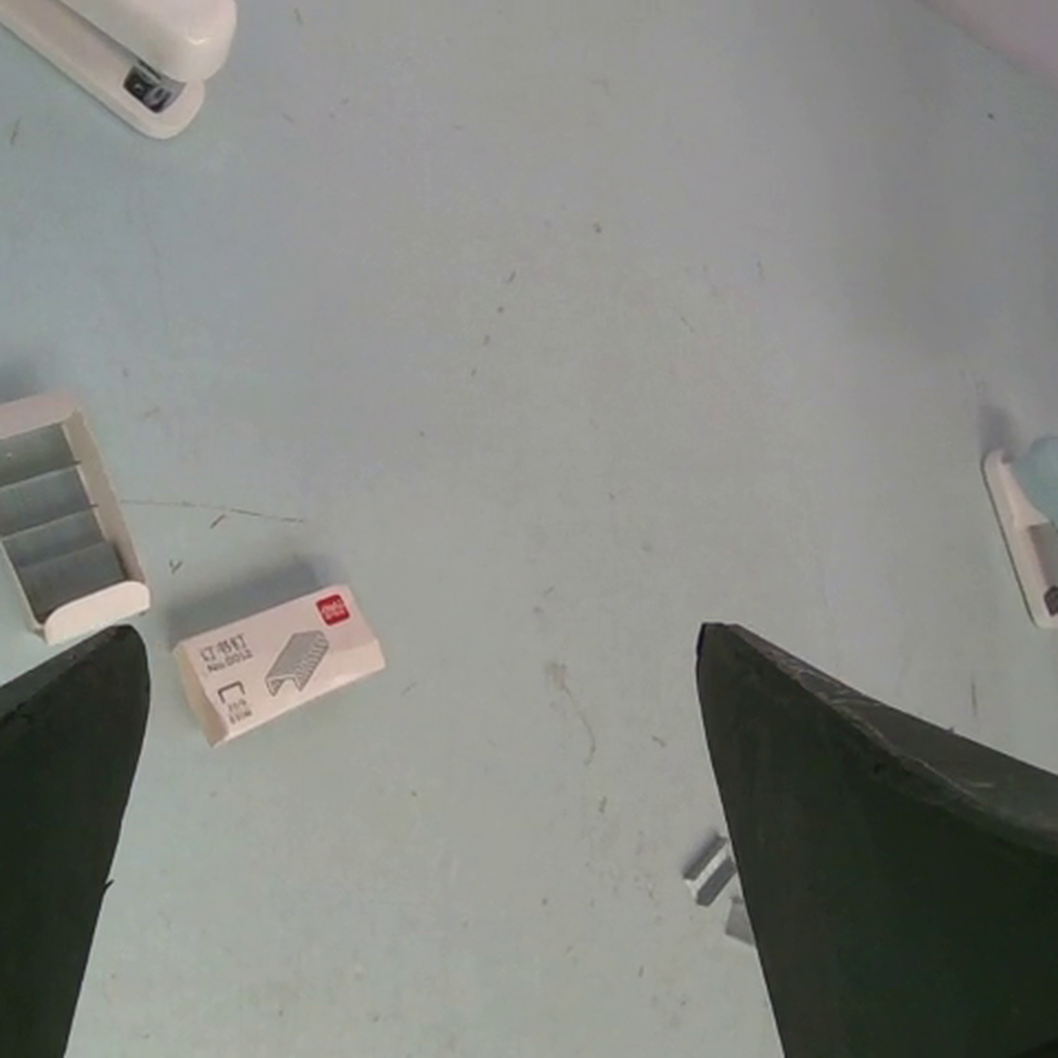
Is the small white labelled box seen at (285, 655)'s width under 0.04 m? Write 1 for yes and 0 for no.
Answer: 1
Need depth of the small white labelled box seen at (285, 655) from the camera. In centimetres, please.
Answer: The camera is 27.0 cm from the small white labelled box seen at (285, 655).
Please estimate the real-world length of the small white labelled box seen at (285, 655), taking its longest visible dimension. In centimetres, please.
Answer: around 5.6 cm
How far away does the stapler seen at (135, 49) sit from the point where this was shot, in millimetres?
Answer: Estimated at 262 mm.
